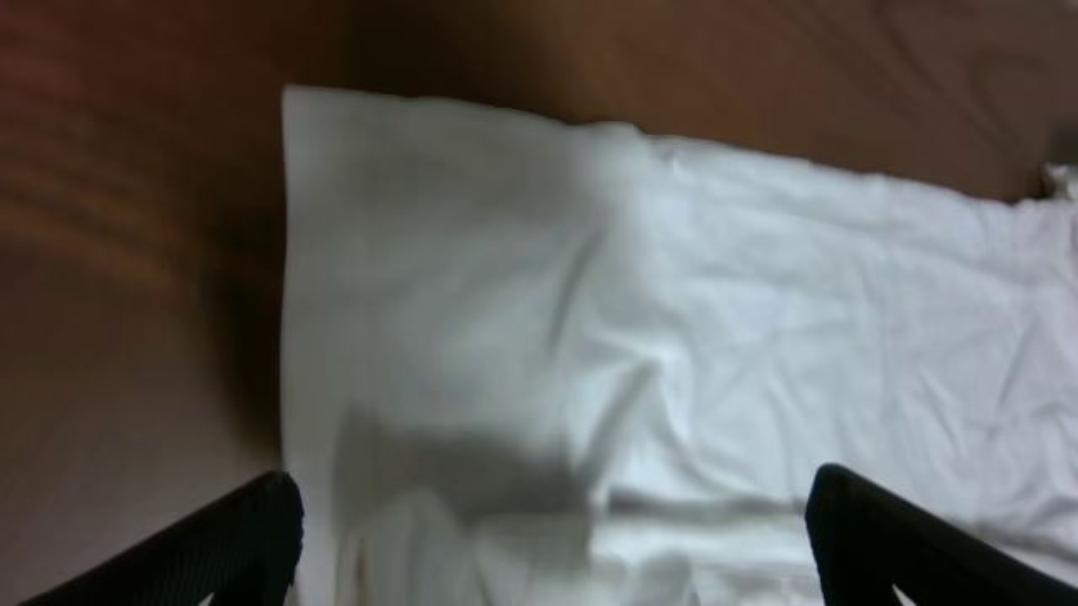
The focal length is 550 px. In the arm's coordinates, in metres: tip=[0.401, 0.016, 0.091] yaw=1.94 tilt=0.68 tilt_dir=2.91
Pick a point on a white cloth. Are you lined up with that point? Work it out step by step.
White cloth: at (624, 320)
Spot straight below the gripper: (416, 426)
Error right in the picture ≈ 0.083 m
Error up in the picture ≈ 0.039 m
Picture right, in the arm's axes = (cos(yaw), sin(yaw)) = (cos(1.94), sin(1.94)) = (-0.361, 0.933)
Picture up, in the arm's axes = (-sin(yaw), cos(yaw)) = (-0.933, -0.361)
Move = error right · picture right + error up · picture up = 0.083 · (-0.361, 0.933) + 0.039 · (-0.933, -0.361) = (-0.066, 0.063) m
New position = tip + move = (0.401, 0.016) + (-0.066, 0.063) = (0.335, 0.079) m
Distance to move = √((-0.066)² + 0.063²) = 0.091 m
Lined up (within 0.02 m)? 0.091 ≥ 0.02, so no
